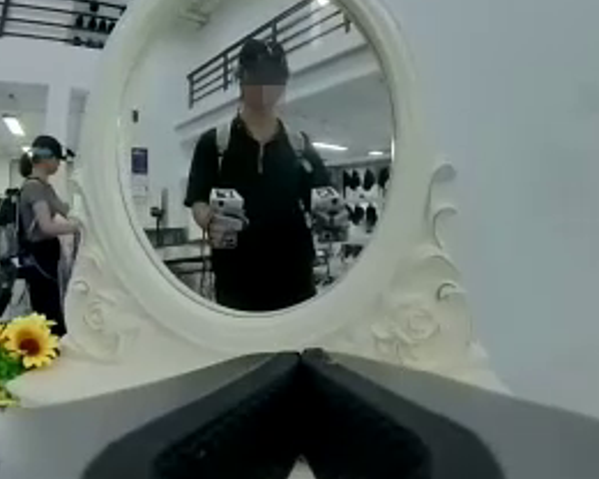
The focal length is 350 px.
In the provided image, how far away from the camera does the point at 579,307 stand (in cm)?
52.3

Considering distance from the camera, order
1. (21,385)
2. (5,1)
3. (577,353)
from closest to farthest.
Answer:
(21,385)
(577,353)
(5,1)

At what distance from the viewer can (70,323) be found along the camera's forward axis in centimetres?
54.9

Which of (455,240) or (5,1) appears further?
(5,1)

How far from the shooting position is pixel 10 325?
1.637ft

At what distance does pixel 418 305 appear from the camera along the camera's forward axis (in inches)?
19.05

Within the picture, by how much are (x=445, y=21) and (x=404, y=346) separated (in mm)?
664

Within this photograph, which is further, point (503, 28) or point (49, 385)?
point (503, 28)

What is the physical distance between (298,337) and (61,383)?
38.3 centimetres

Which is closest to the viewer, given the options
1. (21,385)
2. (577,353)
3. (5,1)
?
(21,385)

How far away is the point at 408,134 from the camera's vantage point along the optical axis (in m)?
0.463

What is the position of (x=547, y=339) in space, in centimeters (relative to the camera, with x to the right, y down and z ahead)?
(44.9, 19.7, 56.1)

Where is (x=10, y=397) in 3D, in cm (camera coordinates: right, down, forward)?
(-45.0, 26.5, 44.7)

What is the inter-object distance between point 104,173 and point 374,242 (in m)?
0.435

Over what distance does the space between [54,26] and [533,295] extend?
454.8 centimetres

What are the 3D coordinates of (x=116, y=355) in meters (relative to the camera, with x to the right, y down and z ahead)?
(-0.304, 0.202, 0.545)

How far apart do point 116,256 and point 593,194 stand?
0.800m

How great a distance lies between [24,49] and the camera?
8.664ft

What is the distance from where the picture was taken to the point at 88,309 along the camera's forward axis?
539mm

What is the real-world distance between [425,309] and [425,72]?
34.7 centimetres

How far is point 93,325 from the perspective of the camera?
541 mm

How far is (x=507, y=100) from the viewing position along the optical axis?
570 millimetres
